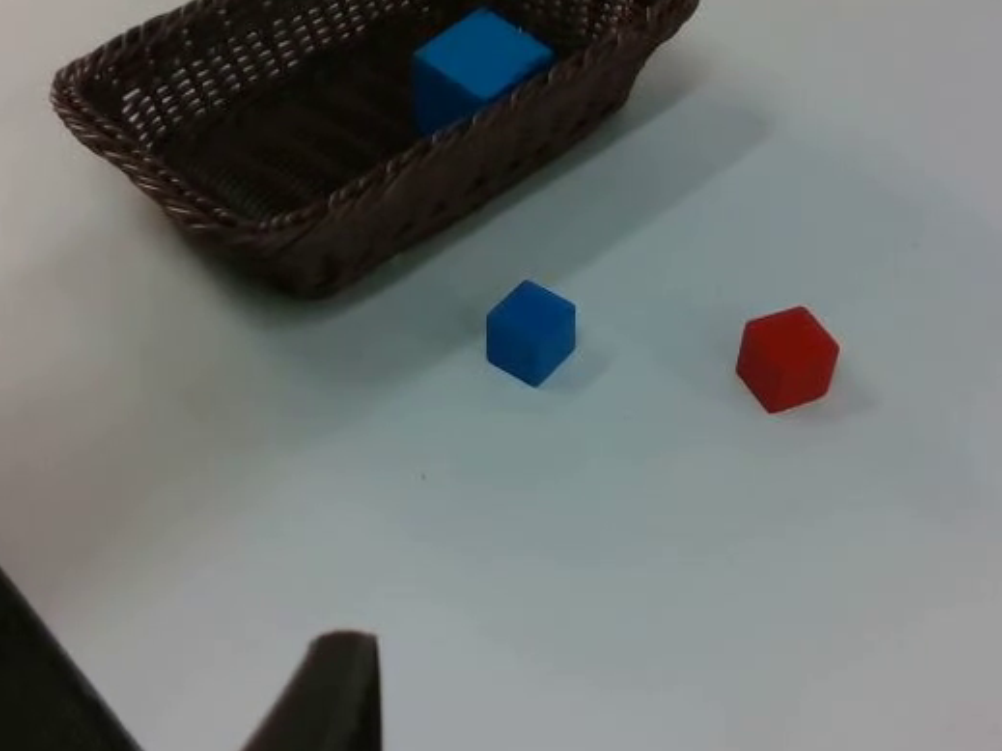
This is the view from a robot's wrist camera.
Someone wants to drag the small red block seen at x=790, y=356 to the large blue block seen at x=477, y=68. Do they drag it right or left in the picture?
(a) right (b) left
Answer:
b
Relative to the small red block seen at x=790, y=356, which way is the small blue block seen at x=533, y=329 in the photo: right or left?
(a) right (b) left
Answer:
b
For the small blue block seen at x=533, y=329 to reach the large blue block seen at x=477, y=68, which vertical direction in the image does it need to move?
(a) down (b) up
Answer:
b
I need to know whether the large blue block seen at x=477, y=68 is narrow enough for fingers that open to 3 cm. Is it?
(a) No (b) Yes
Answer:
a
